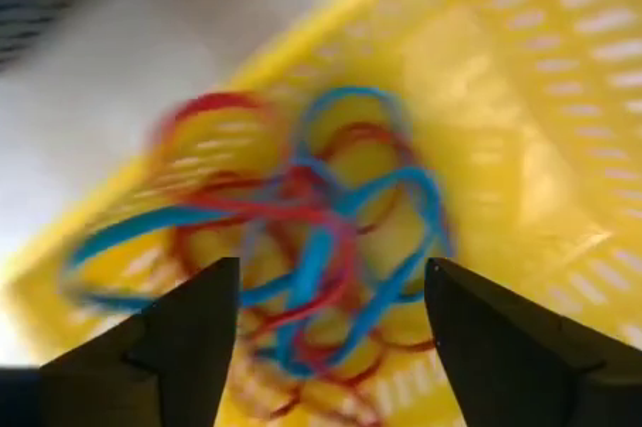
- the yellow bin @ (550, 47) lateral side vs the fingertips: right
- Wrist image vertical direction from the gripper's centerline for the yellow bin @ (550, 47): up
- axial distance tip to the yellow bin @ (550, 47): 2.4cm
